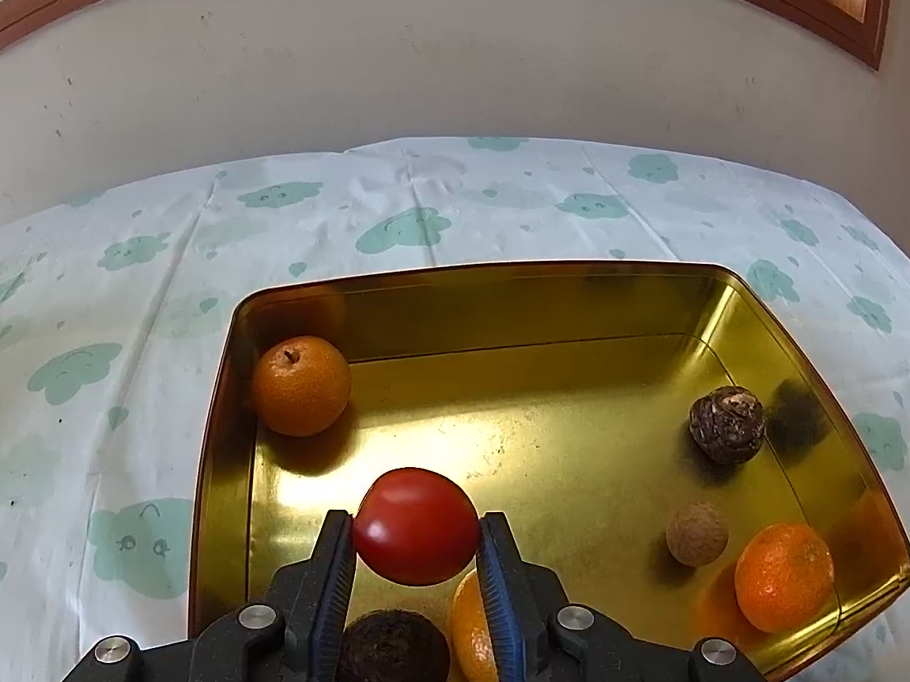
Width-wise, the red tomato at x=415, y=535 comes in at 2.9 cm.
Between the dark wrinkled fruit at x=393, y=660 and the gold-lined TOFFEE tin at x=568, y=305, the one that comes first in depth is the dark wrinkled fruit.
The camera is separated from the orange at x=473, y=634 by 12.0 cm.
